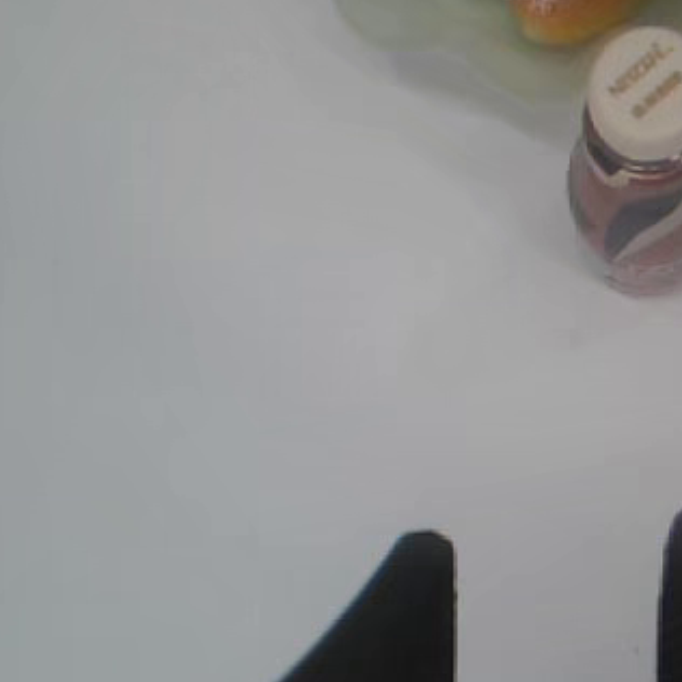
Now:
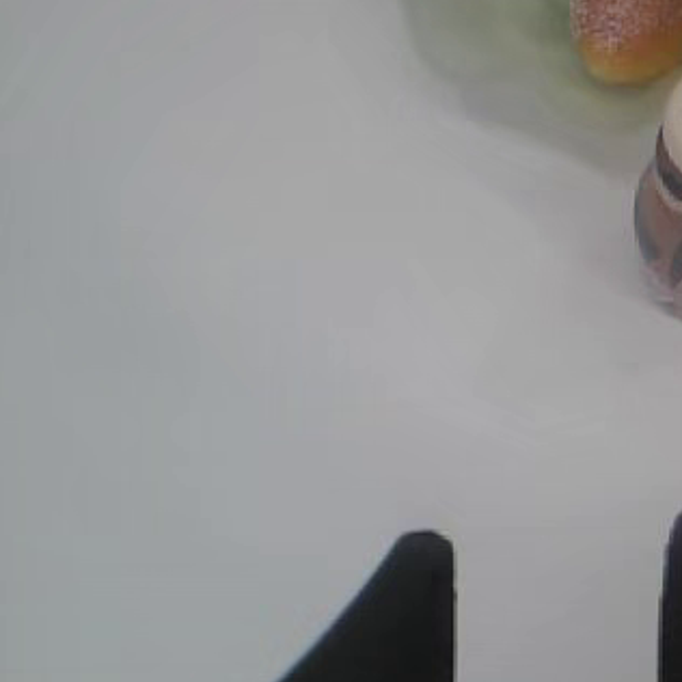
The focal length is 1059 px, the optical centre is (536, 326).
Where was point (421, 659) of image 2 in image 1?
on the gripper
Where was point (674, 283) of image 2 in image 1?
[610, 258]
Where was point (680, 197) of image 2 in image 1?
[610, 171]
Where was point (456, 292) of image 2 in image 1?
[390, 265]
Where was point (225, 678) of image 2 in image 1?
[160, 668]
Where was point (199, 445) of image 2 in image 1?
[126, 430]
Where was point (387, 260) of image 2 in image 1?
[317, 233]
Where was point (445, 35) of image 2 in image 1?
out of view
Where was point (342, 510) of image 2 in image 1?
[277, 493]
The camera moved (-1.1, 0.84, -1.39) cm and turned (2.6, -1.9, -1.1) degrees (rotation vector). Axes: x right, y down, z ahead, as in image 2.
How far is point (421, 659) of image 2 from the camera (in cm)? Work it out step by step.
Same point in image 1: it moves with the camera, so can't triangulate
Estimated depth ≈ 9.4 cm
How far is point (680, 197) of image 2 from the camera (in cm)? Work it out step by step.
Same point in image 1: (610, 171)
Lens distortion: small
Without the rotation = (610, 171) rotated by (-2.6, 1.9, 1.1) degrees = (647, 221)
Disparity in x = 647 − 680 = -33 px
Pixels from centre = 647 − 536 = 111 px
Depth = (focal length × move right − pixels from centre × move ahead) / disparity = (1059 × (-1.1) − 111 × (-1.39)) / (-33) = (-1164.9 − (-154.29)) / (-33) = -1010.61 / (-33) = 30.6 cm
